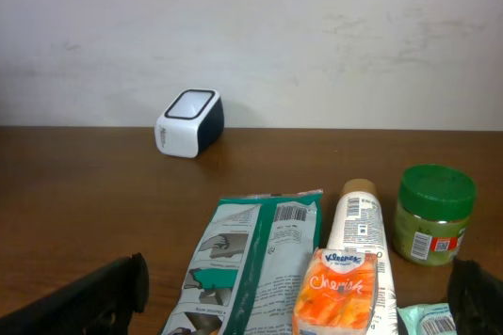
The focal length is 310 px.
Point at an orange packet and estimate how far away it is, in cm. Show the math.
Pixel: (339, 288)
Edge pixels: (300, 291), (376, 295)
Size in the image = √((376 - 300)² + (295 - 291)²) = 76 px
Physical size ≈ 5.5 cm
Depth = focal length × physical size / size in the image = 310 × 5.5 / 76 = 22.4 cm
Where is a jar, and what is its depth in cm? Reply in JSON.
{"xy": [437, 190], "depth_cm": 27.6}
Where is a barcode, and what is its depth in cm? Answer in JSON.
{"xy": [422, 239], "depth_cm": 29.0}
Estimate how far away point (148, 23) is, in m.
0.57
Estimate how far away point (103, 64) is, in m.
0.62
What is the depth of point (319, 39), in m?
0.54
